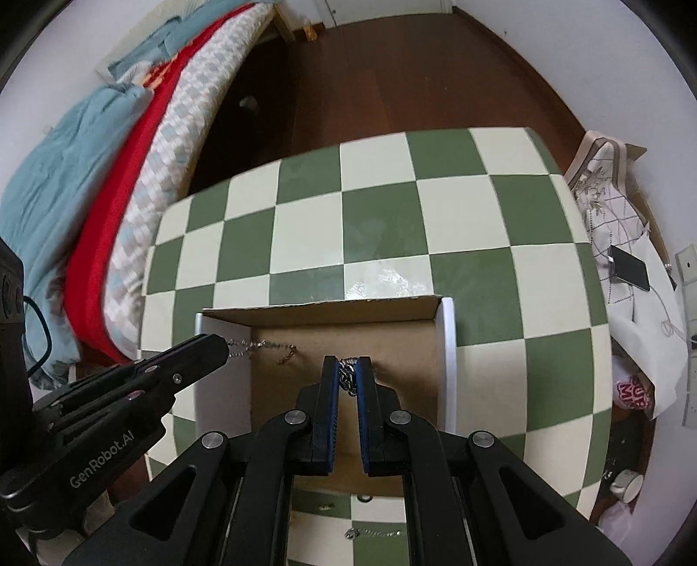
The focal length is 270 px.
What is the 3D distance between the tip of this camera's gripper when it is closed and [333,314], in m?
0.06

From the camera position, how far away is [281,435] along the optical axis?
0.216ft

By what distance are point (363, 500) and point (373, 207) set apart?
10.64 inches

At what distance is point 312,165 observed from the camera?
11.00 inches

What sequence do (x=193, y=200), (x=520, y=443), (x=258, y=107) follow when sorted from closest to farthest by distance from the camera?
(x=520, y=443) → (x=193, y=200) → (x=258, y=107)

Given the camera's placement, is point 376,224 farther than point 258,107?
No

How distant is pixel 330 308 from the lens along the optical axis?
17.1 centimetres

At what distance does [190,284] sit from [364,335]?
8.84 inches

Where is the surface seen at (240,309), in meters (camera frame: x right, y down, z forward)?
(-0.074, 0.010, 0.177)

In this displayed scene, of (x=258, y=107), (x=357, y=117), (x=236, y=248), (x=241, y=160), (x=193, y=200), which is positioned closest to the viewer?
(x=236, y=248)

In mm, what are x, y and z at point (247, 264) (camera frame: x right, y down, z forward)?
(-106, -33, 272)

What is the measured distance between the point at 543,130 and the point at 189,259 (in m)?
1.15

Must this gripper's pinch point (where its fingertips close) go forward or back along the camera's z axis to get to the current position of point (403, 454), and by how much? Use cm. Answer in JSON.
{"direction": "back", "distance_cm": 6.7}

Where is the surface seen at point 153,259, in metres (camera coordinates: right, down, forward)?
(-0.292, -0.055, 0.328)

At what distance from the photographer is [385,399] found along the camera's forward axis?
87mm

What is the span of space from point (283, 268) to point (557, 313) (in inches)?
10.22

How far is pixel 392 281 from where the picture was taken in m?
0.23

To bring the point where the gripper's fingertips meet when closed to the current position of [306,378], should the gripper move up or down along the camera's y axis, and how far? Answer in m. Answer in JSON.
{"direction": "down", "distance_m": 0.036}

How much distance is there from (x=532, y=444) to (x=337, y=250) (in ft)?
0.82

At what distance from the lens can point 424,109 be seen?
2.593 ft

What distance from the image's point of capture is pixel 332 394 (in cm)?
8.9

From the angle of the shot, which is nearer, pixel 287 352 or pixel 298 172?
pixel 287 352

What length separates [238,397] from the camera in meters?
0.22

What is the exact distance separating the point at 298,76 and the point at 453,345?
5.021 ft

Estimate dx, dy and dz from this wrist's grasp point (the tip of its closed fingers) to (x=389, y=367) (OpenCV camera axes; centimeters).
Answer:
(3.3, 2.1, 8.0)

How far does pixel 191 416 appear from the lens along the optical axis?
0.825 feet

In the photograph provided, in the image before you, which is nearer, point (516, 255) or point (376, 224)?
point (516, 255)
